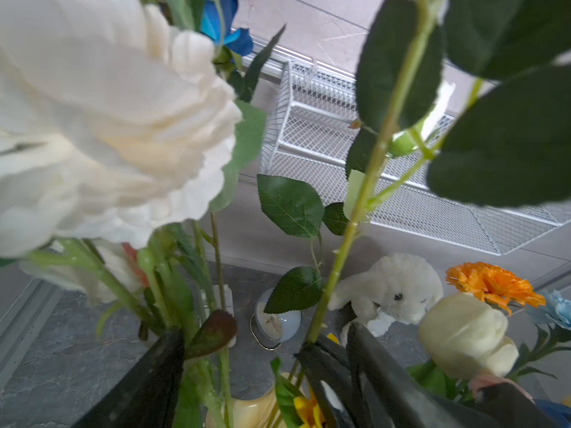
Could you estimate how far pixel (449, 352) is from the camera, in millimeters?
about 147 mm
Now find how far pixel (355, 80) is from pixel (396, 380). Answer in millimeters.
about 85 mm
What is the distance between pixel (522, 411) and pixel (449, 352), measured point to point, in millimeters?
about 35 mm
